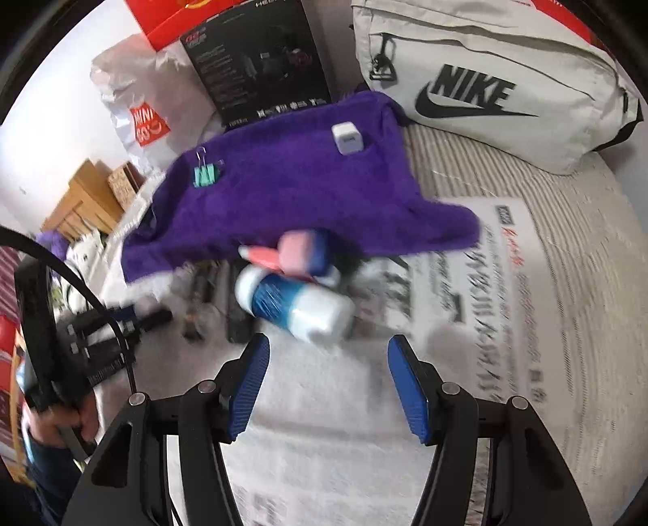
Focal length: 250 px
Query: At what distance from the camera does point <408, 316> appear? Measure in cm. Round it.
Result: approximately 16 centimetres
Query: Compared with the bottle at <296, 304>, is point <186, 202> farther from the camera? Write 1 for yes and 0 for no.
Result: 1
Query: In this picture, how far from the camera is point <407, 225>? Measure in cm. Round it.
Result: approximately 16 centimetres
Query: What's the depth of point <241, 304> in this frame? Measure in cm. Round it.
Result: approximately 17 centimetres
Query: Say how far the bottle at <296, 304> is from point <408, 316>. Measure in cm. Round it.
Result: approximately 7 centimetres
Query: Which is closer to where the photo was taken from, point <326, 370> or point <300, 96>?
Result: point <326, 370>
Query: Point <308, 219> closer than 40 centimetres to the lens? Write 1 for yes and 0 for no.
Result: 1
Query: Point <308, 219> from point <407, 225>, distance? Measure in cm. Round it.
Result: approximately 7 centimetres
